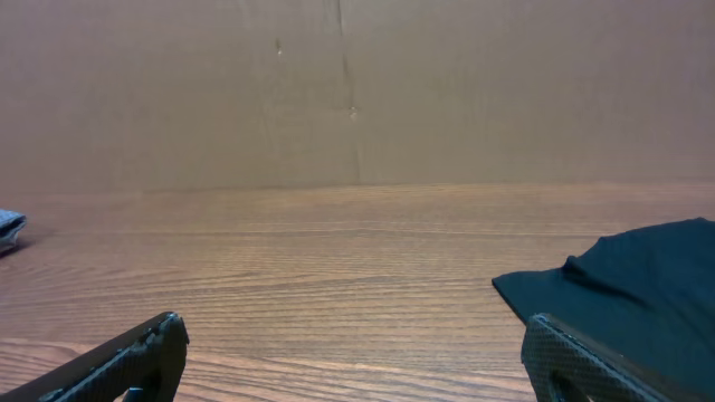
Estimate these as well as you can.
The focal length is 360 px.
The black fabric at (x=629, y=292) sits 36 centimeters from the gripper's fingertips.
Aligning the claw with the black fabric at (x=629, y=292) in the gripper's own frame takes 26 centimeters to the right and 15 centimeters down.
